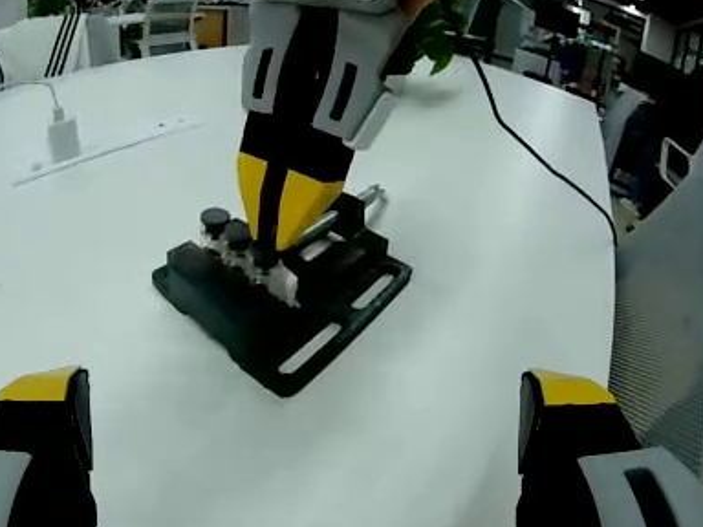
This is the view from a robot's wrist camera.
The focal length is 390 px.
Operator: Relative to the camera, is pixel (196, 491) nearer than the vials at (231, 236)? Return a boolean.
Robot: True
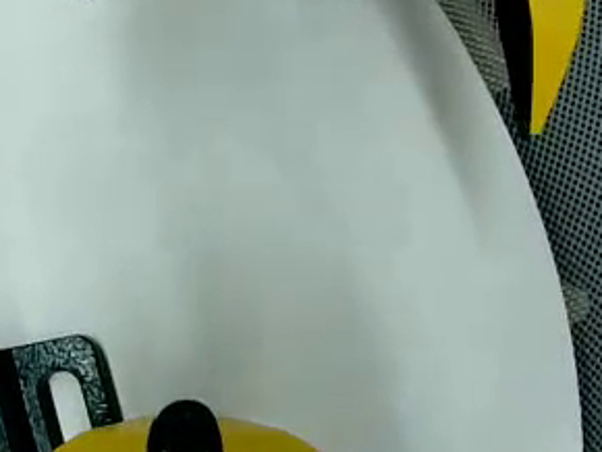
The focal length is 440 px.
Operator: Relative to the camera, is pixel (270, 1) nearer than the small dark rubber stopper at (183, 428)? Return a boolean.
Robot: False
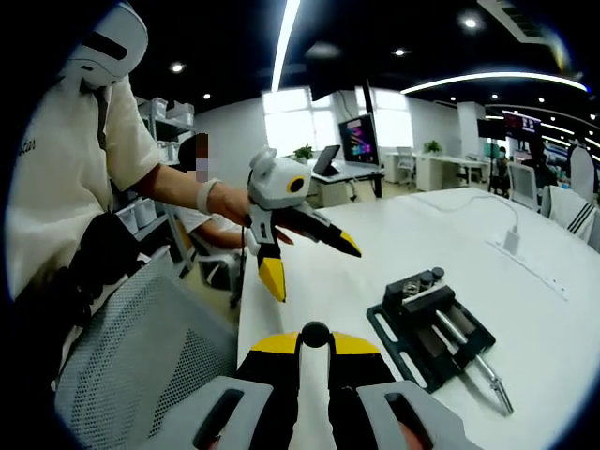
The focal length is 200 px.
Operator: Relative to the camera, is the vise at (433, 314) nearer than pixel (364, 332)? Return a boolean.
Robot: True
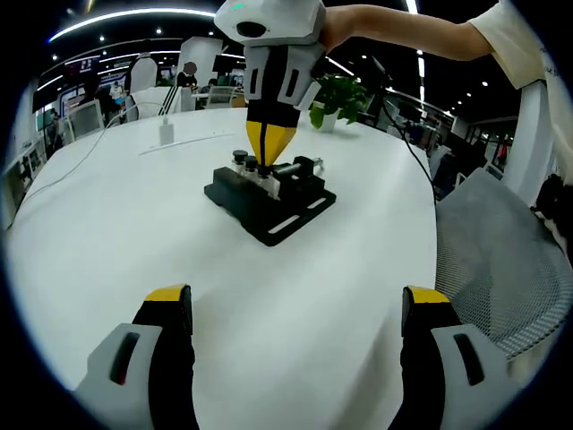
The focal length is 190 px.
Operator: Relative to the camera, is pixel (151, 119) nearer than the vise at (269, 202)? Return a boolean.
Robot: False
